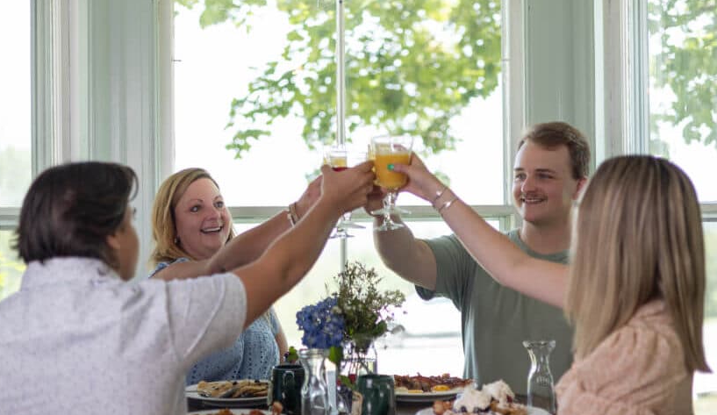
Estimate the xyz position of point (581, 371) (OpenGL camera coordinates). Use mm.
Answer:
(383, -282, -1567)

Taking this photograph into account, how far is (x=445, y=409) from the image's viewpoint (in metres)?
2.08

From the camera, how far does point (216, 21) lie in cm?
381

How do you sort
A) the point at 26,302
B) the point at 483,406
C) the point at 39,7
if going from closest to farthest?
the point at 26,302, the point at 483,406, the point at 39,7

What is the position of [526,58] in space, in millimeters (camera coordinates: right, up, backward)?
(701, 621, -3793)

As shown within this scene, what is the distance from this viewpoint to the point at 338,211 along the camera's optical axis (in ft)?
6.64

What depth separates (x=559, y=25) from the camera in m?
3.79

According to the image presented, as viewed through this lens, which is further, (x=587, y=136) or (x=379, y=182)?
(x=587, y=136)

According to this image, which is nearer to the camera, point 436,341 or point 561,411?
point 561,411

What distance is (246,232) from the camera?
241 centimetres

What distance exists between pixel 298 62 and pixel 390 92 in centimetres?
40

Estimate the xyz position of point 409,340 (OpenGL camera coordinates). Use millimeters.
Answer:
(212, -557, -3793)

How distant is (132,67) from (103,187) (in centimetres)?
228

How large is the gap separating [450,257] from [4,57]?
183cm

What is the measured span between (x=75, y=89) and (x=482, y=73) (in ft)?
5.52

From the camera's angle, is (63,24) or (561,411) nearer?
(561,411)

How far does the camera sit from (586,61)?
368cm

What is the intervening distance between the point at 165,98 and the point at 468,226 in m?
1.97

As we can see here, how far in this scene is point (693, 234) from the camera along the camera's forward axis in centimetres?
159

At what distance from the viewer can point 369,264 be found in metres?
3.78

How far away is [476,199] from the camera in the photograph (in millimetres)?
3854

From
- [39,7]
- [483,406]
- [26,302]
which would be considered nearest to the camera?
[26,302]

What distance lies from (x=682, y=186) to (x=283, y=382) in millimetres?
1099
